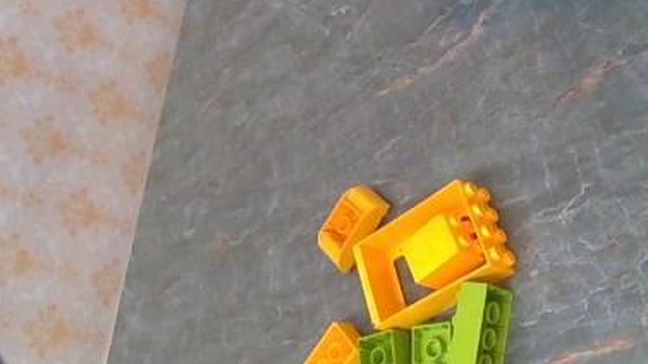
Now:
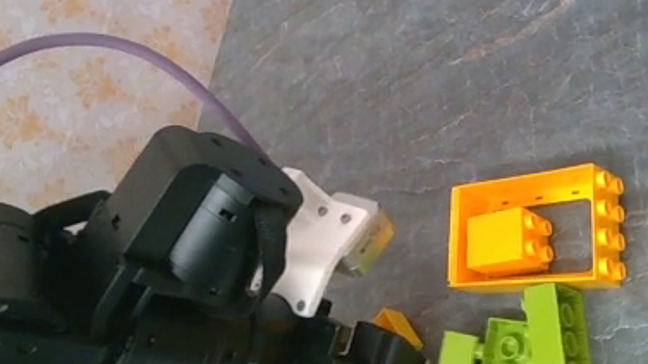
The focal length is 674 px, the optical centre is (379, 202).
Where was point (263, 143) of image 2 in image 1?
[213, 183]
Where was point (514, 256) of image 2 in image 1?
[445, 258]
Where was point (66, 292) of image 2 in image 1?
moved
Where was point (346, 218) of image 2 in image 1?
moved
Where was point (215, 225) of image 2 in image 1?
moved
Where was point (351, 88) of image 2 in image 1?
[291, 124]
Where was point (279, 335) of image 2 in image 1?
moved
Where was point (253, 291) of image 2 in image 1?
moved
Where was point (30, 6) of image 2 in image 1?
out of view
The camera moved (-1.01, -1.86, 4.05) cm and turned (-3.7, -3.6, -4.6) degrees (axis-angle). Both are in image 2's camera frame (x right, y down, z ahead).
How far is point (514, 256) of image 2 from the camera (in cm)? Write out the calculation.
Same point in image 1: (445, 258)
Lens distortion: small
Without the rotation = (445, 258) rotated by (3.7, 3.6, 4.6) degrees = (485, 221)
Shift in y = 221 - 256 = -35 px
Pixels from centre = 221 - 202 = 19 px
Depth = (focal length * move down - pixels from centre * move ahead) / shift = (674 * (-1.86) - 19 * 4.05) / (-35) = (-1253.64 - 76.95) / (-35) = -1330.59 / (-35) = 38.0 cm
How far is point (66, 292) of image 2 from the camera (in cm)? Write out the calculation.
Same point in image 1: it moved, so can't triangulate
Depth by eye ≈ 28.0 cm
